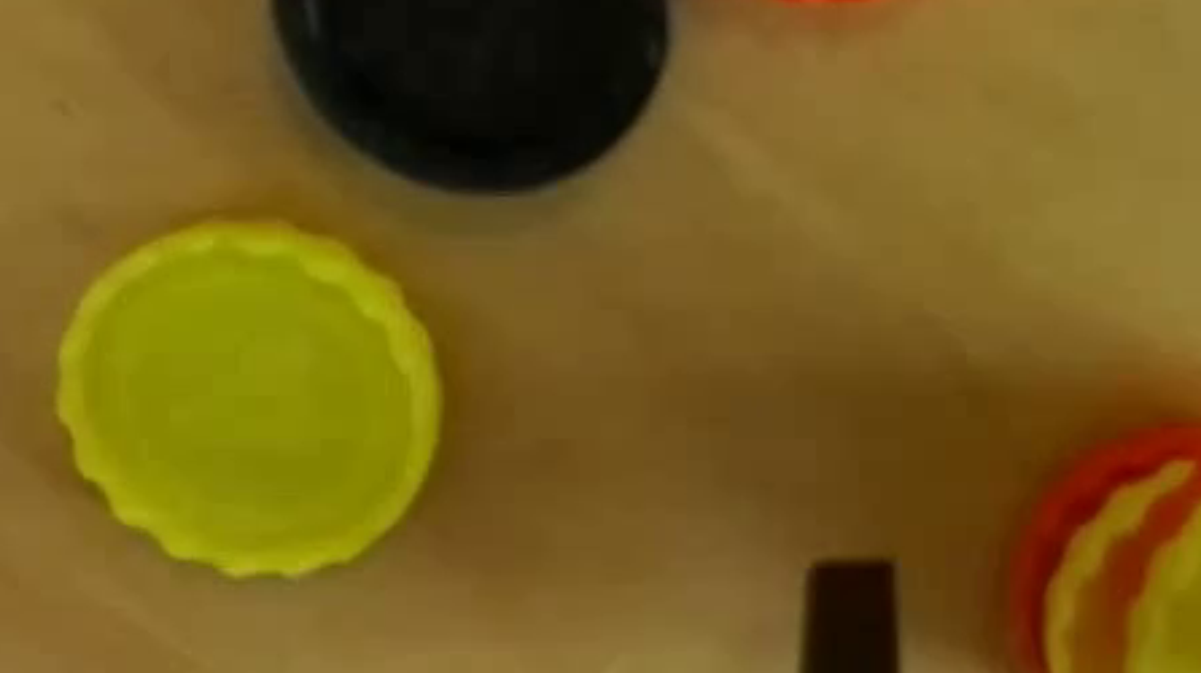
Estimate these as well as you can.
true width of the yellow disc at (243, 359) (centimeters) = 3
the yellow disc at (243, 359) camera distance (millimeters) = 169
